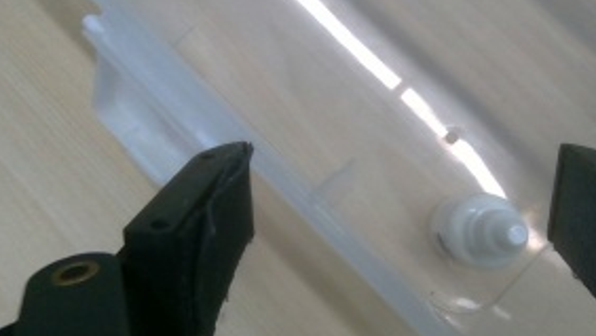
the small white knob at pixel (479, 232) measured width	4 centimeters
